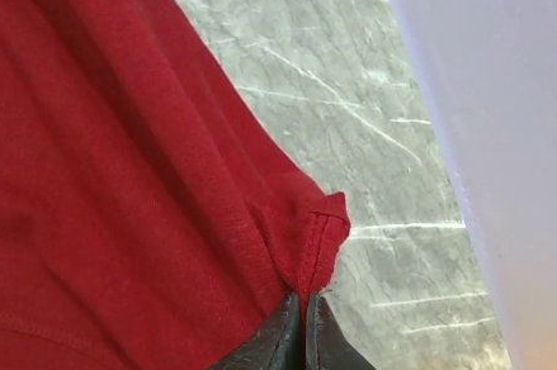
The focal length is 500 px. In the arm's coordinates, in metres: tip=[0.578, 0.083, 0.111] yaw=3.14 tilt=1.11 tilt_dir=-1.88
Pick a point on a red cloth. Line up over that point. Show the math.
Red cloth: at (109, 223)
Spot straight below the gripper: (236, 310)
Offset right in the picture ≈ -0.046 m
Offset up in the picture ≈ 0.034 m
Picture right, in the arm's axes = (cos(yaw), sin(yaw)) = (cos(3.14), sin(3.14)) = (-1.000, 0.002)
Picture up, in the arm's axes = (-sin(yaw), cos(yaw)) = (-0.002, -1.000)
Move = offset right * picture right + offset up * picture up = -0.046 * (-1.000, 0.002) + 0.034 * (-0.002, -1.000) = (0.046, -0.034) m
Target = tip + move = (0.578, 0.083) + (0.046, -0.034) = (0.624, 0.049) m
Distance to move = sqrt(0.046^2 + (-0.034)^2) = 0.057 m
Already lined up (within 0.02 m)? 0.057 >= 0.02, so no
